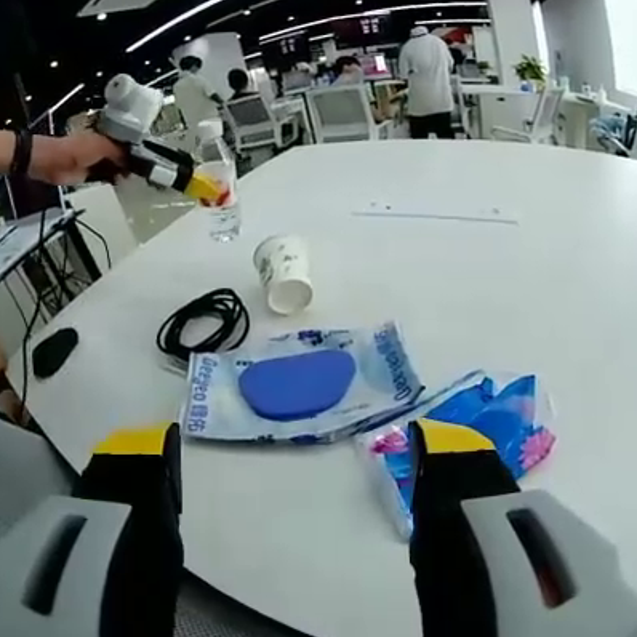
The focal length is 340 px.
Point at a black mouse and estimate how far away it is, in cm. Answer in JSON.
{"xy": [55, 348], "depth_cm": 42.2}
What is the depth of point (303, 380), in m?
0.295
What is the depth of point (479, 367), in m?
0.264
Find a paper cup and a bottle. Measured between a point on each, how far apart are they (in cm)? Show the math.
Paper cup: at (279, 256), depth ≈ 39.0 cm
Bottle: at (215, 159), depth ≈ 40.4 cm
Offset in the image plane ≈ 15.2 cm
Depth offset = 40.4 - 39.0 = 1.4 cm
Distance = sqrt(offset in the image plane^2 + depth offset^2) = sqrt(15.2^2 + 1.4^2) = 15.3 cm
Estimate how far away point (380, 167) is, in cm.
79.5
